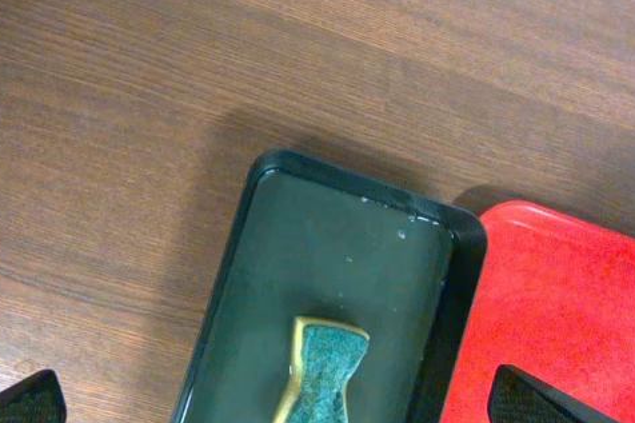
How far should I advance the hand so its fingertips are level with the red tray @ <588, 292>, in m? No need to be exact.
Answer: 0.25 meters
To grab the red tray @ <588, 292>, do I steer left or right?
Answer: right
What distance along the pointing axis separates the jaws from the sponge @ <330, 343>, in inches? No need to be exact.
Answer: 7 inches
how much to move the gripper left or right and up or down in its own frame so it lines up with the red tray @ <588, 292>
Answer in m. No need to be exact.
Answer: right: 0.27 meters, then down: 0.14 meters
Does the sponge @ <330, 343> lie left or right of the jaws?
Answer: right
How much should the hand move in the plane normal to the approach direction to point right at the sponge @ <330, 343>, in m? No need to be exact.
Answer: right: 0.04 meters, then down: 0.14 meters
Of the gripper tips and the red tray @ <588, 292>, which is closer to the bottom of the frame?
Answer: the gripper tips
